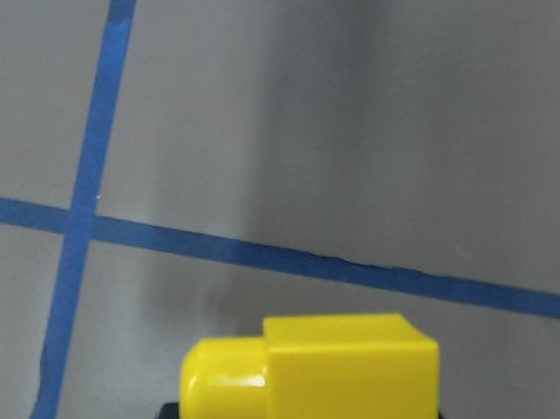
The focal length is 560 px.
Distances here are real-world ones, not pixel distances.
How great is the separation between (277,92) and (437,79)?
65mm

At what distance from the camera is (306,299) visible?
226 millimetres

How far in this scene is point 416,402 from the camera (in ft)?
0.405

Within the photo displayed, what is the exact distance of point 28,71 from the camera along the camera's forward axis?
8.68 inches

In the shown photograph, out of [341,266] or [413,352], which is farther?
[341,266]

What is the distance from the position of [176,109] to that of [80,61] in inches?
1.66

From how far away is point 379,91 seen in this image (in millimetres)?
229

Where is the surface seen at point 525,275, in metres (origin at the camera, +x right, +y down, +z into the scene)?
(0.100, 0.027, 0.232)

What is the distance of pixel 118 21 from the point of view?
223 millimetres

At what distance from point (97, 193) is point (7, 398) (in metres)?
0.088

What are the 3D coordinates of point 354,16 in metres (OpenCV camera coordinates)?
(0.030, -0.077, 0.230)

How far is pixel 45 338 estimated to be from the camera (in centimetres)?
21.8

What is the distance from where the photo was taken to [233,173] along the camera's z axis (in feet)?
0.737

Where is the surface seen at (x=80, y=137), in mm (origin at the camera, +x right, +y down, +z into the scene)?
(-79, -28, 221)

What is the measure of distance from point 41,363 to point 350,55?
0.569 feet

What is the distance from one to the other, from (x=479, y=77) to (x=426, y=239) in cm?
6.9

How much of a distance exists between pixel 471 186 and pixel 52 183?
0.549ft

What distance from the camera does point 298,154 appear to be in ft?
0.744

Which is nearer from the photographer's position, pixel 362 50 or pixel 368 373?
pixel 368 373

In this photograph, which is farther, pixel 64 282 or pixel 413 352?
pixel 64 282

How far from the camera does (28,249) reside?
219 mm
